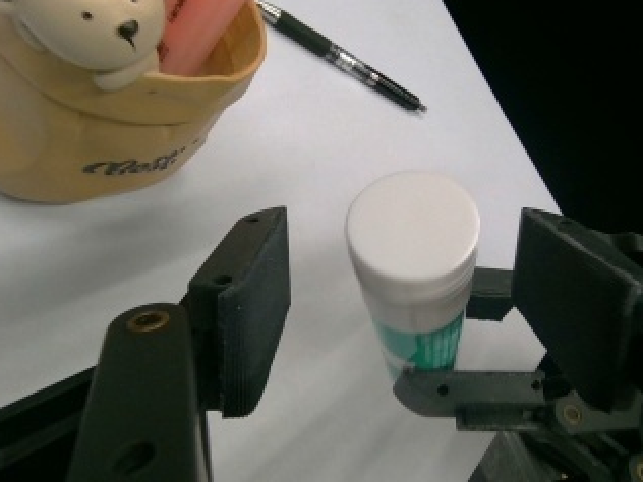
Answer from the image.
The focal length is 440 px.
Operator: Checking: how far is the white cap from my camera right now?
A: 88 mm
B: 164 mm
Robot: A
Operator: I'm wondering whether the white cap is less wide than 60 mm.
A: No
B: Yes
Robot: B
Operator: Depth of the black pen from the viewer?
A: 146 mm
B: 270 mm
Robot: B
